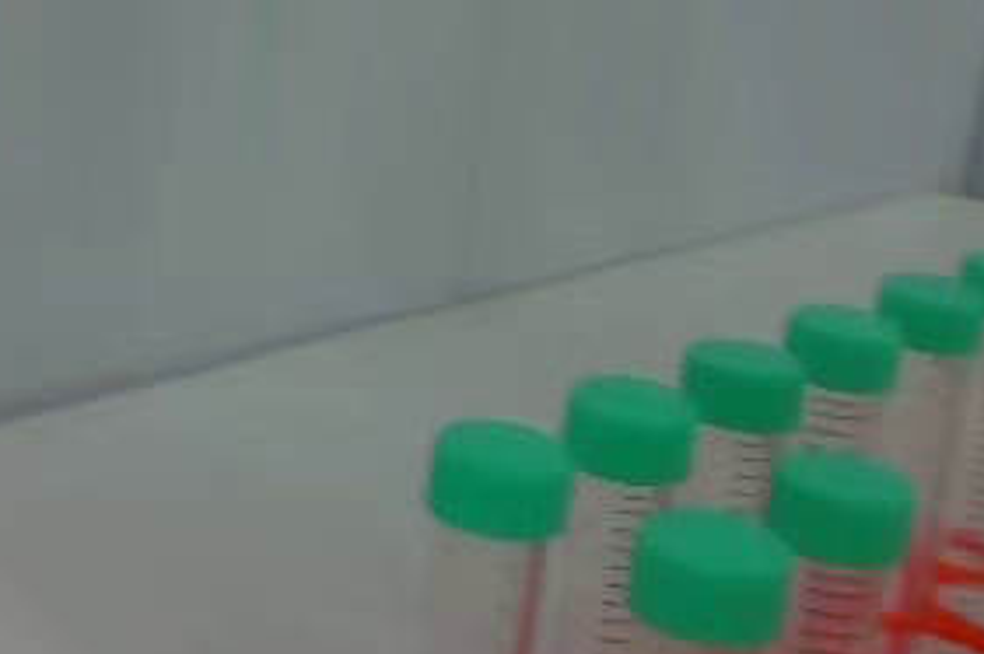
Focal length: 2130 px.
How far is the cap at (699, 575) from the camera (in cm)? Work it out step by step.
Physical size ≈ 2.0 cm
Edge pixels: (633, 566), (786, 587)
Size in pixels = √((786 - 633)² + (587 - 566)²) = 154 px
Distance = focal length × physical size / size in pixels = 2130 × 2.0 / 154 = 27.7 cm
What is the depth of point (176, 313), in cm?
66.1
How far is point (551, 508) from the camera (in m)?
0.31
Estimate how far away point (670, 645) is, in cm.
29.0
